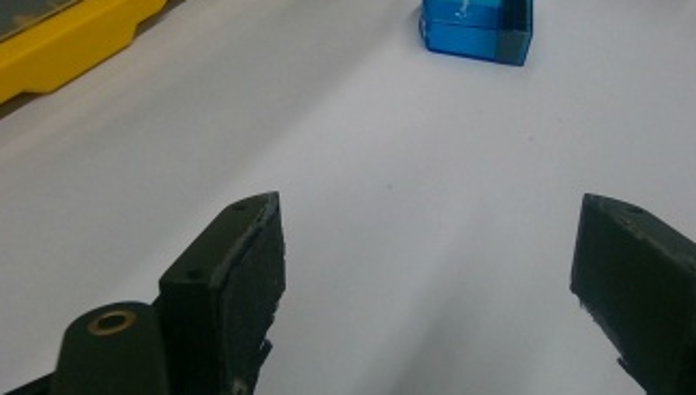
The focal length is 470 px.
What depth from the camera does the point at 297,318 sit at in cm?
17.5

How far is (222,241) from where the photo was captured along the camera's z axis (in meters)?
0.082

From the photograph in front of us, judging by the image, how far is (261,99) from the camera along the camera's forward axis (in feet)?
0.785

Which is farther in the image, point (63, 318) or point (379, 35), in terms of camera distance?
point (379, 35)

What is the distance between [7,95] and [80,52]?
3.8 centimetres

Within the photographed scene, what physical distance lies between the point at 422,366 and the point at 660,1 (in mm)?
275

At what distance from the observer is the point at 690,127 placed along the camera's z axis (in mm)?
217

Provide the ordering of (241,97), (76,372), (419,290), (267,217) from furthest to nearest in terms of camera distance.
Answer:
(241,97)
(419,290)
(267,217)
(76,372)

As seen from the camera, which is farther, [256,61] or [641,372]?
[256,61]

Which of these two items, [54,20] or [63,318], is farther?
[54,20]

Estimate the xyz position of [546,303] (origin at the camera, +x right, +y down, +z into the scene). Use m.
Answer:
(0.076, 0.041, 0.172)

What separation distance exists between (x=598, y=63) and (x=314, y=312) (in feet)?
0.666

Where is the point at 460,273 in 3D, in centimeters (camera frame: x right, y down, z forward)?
(4.5, 3.0, 18.2)

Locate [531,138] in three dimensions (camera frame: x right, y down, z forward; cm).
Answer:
(8.9, -2.8, 21.8)

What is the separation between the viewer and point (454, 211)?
7.77 inches

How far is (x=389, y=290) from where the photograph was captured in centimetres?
17.9

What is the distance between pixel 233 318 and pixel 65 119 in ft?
0.687

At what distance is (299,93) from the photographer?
0.790ft

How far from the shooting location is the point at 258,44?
0.867 ft

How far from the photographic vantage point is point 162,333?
0.068 metres

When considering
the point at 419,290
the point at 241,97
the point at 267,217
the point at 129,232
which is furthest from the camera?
the point at 241,97

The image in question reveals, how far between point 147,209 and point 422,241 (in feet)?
0.384

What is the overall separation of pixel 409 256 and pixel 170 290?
0.127 m
